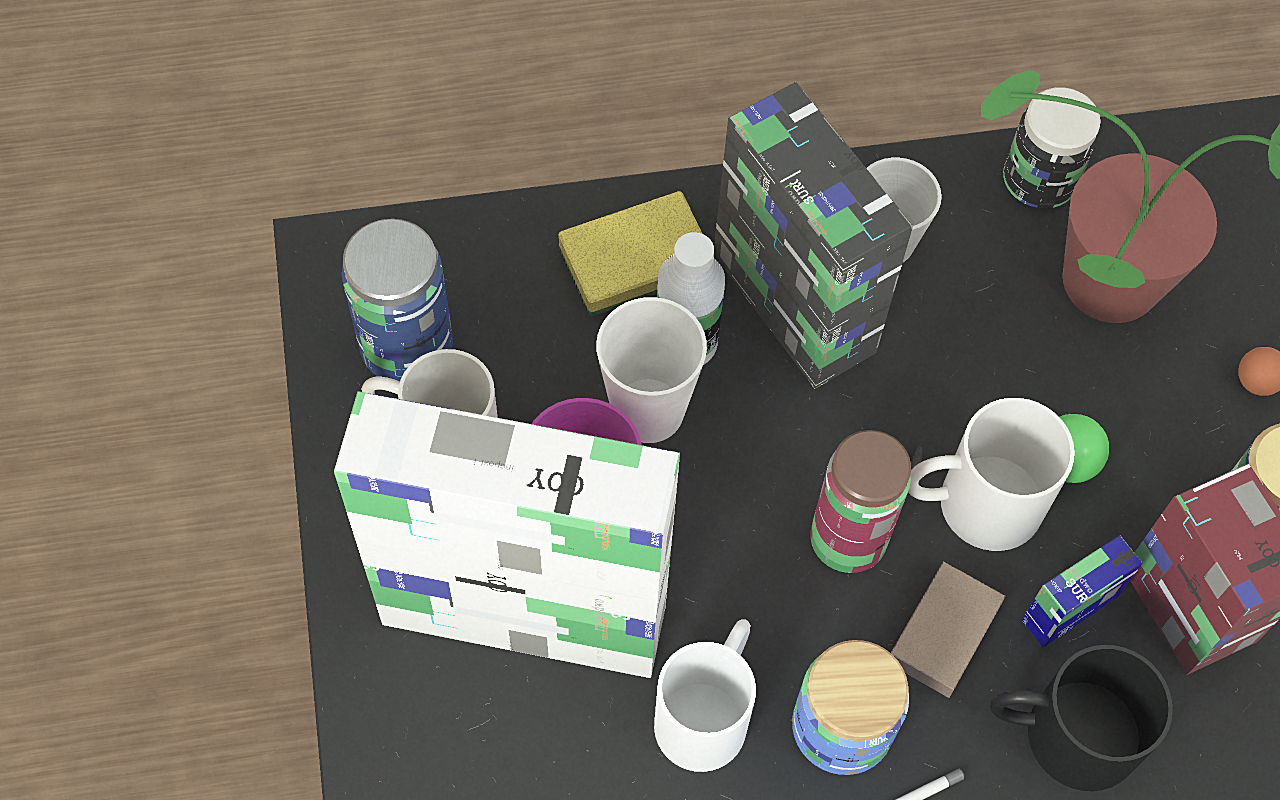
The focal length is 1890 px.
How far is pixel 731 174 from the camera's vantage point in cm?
146.3

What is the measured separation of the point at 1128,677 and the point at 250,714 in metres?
1.110

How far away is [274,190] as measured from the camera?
8.023 ft

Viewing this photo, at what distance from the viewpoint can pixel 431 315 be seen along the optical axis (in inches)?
57.20

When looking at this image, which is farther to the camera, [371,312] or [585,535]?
[371,312]

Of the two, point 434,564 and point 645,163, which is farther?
point 645,163

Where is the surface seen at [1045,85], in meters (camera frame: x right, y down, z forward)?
(0.546, -0.423, 2.541)

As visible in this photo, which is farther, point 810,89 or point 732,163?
point 810,89

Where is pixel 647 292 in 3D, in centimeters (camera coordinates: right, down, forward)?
(0.6, -8.9, 156.8)

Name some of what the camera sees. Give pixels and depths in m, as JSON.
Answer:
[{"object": "box", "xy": [510, 531], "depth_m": 1.214}, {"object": "mug", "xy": [1097, 714], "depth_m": 1.424}]

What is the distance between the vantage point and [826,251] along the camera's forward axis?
1374 mm

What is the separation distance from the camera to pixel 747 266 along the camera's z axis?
1.535 m

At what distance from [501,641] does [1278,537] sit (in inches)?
22.42

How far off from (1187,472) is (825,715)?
0.401 meters

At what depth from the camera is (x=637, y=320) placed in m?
1.465

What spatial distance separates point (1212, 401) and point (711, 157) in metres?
1.058

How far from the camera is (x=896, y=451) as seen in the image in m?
1.359

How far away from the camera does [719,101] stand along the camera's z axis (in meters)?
2.519
